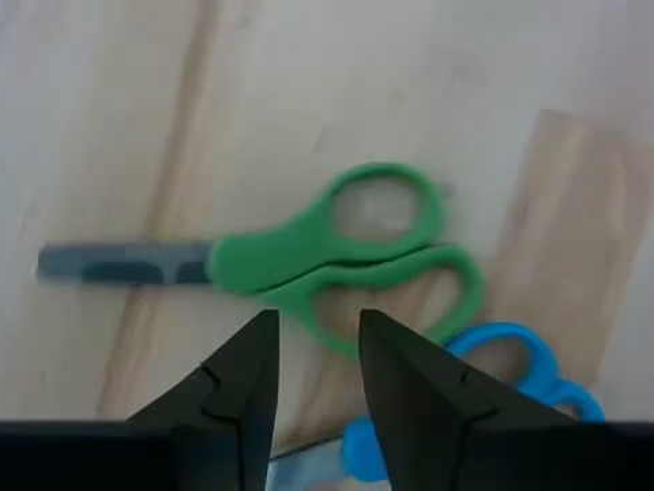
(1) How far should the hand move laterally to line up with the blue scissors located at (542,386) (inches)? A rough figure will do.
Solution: 3 inches to the right
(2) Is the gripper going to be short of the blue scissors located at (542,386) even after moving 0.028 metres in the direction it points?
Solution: No
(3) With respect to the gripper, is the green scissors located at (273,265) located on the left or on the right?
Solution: Left
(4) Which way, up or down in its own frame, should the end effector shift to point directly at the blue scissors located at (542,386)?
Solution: Down
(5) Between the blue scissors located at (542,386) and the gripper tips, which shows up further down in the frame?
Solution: The blue scissors located at (542,386)
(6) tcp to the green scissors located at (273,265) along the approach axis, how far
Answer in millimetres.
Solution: Roughly 19 millimetres
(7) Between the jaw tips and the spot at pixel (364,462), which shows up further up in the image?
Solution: The jaw tips
